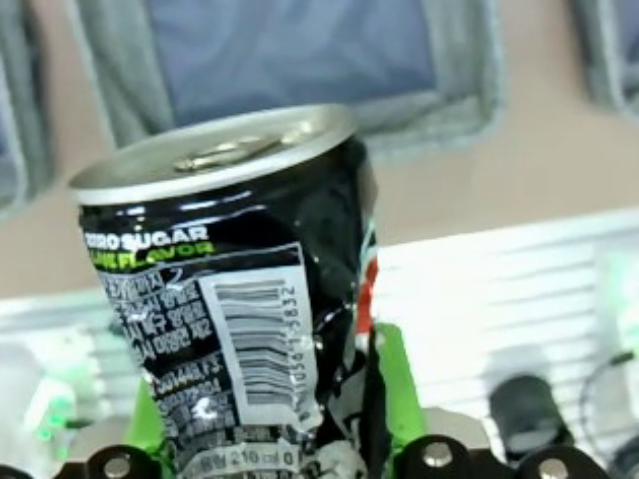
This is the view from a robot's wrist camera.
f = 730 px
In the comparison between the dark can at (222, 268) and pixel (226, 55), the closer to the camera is the dark can at (222, 268).
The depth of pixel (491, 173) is 23.9 inches.
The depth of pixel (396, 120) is 22.5 inches.
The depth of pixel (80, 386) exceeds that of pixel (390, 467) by 28.3 inches.
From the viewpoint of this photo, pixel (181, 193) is 4.3 inches away.
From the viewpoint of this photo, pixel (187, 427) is 4.7 inches away.
